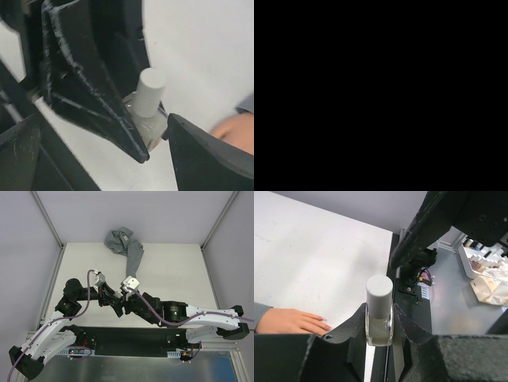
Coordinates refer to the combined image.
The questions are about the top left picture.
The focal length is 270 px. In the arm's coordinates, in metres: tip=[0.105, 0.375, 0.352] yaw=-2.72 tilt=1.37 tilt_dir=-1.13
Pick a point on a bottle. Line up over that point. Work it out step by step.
Bottle: pixel (146, 103)
Going straight down, the gripper lands at: (110, 143)
Offset right in the image ≈ 0.025 m
Offset up in the image ≈ 0.013 m
Image right, in the arm's axes = (cos(yaw), sin(yaw)) = (cos(-2.72), sin(-2.72)) = (-0.912, -0.409)
Image up, in the arm's axes = (-sin(yaw), cos(yaw)) = (0.409, -0.912)
Move = offset right × image right + offset up × image up = 0.025 × (-0.912, -0.409) + 0.013 × (0.409, -0.912) = (-0.017, -0.022) m
New position = tip + move = (0.105, 0.375) + (-0.017, -0.022) = (0.088, 0.353) m
Distance to move = √((-0.017)² + (-0.022)²) = 0.028 m
Already lined up (within 0.02 m)? 0.028 ≥ 0.02, so no
